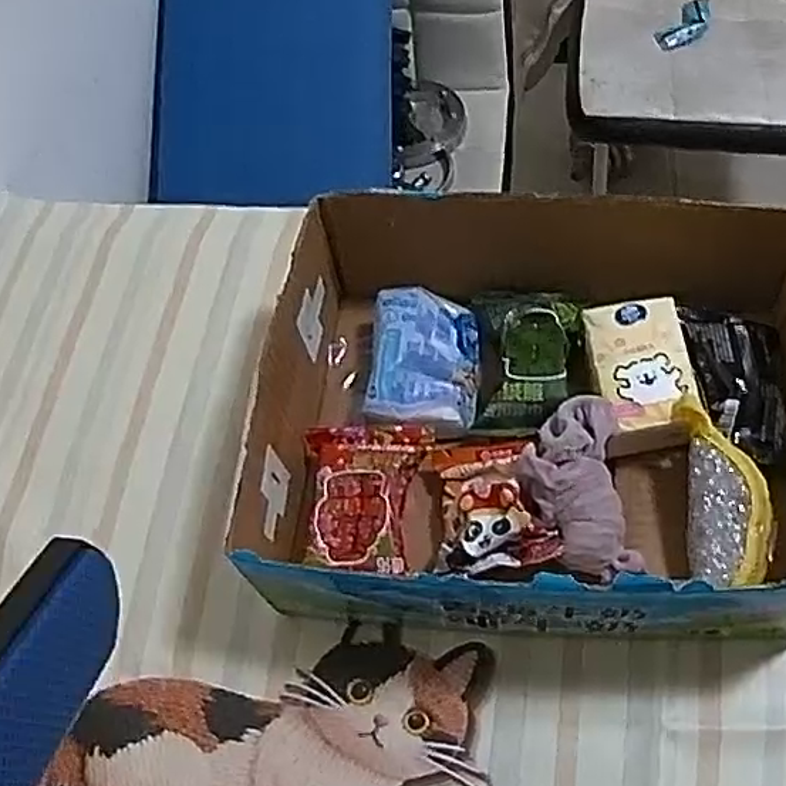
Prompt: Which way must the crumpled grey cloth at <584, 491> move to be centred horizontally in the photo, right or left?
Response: left

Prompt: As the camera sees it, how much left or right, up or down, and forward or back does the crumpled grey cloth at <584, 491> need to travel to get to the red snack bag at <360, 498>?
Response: left by 13.2 cm; down by 1.0 cm; forward by 2.3 cm

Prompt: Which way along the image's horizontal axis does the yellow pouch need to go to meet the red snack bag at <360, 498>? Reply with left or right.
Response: left

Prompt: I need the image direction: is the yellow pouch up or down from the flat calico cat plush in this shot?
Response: up

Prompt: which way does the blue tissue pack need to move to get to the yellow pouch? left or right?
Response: right

